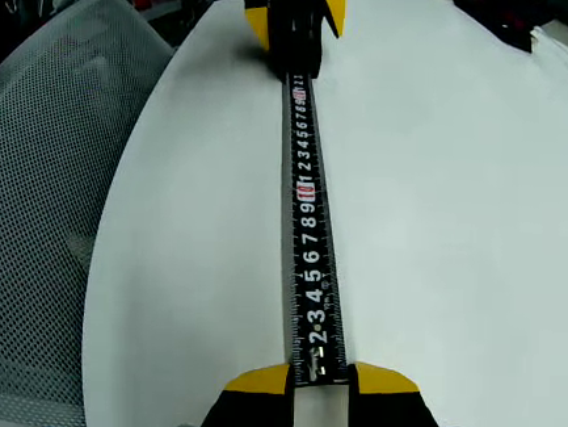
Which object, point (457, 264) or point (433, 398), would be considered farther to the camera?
point (457, 264)

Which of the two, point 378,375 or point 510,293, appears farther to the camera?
point 510,293

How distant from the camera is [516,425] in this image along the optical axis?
0.261 feet

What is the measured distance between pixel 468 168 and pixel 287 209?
132mm

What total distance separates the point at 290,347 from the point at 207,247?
0.242 feet

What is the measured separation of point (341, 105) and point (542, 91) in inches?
11.16

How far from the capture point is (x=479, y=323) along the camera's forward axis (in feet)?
0.381

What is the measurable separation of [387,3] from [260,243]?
0.440m

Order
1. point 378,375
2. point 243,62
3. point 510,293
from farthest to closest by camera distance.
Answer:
point 243,62
point 510,293
point 378,375

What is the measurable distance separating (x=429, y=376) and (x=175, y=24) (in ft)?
5.169

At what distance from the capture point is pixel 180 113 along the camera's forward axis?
22.7 cm

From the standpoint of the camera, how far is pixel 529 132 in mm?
177

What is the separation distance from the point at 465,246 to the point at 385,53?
0.217m

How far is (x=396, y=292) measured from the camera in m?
0.133

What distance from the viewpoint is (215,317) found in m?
0.139

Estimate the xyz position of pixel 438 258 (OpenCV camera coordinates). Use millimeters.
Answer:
(87, 25, 138)

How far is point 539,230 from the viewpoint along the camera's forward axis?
13.4 cm

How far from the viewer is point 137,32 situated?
0.283m

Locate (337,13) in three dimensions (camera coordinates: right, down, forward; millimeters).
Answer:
(44, -191, 211)

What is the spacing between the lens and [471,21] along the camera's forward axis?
30.6 centimetres

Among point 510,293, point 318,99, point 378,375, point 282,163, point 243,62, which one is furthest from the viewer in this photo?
point 243,62

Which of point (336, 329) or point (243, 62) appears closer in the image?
point (336, 329)

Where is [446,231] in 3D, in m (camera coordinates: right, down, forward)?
(0.096, 0.010, 0.145)
